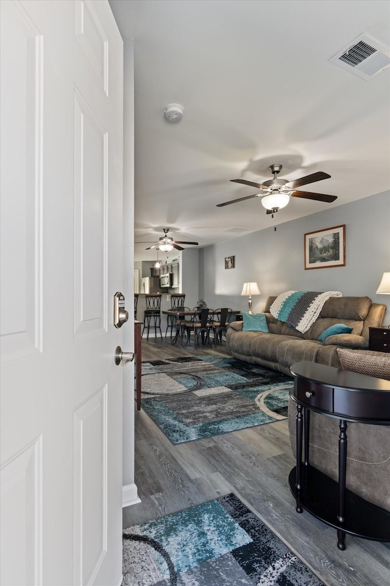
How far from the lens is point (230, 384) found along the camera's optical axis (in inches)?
151

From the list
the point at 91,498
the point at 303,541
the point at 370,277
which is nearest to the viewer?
the point at 91,498

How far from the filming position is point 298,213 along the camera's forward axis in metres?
5.42

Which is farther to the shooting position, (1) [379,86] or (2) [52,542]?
(1) [379,86]

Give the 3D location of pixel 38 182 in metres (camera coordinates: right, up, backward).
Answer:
(-0.29, 0.21, -0.58)

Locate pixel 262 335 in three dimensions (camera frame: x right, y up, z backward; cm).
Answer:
(108, -68, -496)

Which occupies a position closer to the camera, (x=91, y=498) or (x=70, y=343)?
(x=70, y=343)

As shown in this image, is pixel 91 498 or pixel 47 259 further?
pixel 91 498

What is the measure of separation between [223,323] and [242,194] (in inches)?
124

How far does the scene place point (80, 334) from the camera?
77 centimetres

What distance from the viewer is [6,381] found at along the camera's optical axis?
474 millimetres

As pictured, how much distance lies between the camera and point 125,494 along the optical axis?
5.43 ft

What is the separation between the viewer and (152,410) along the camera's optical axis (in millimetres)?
2994

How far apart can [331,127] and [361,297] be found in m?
2.59

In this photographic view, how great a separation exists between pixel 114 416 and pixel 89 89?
3.21ft

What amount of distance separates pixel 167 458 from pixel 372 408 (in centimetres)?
142

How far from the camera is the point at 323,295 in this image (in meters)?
4.94

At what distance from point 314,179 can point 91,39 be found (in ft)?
8.62

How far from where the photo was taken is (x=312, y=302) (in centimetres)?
498

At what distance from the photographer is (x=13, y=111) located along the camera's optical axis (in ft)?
1.67

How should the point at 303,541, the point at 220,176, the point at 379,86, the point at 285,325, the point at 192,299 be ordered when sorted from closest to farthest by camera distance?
the point at 303,541, the point at 379,86, the point at 220,176, the point at 285,325, the point at 192,299

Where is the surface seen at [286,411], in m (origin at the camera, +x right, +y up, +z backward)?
(0.88, -1.13, -2.96)

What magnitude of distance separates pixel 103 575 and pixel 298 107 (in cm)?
287
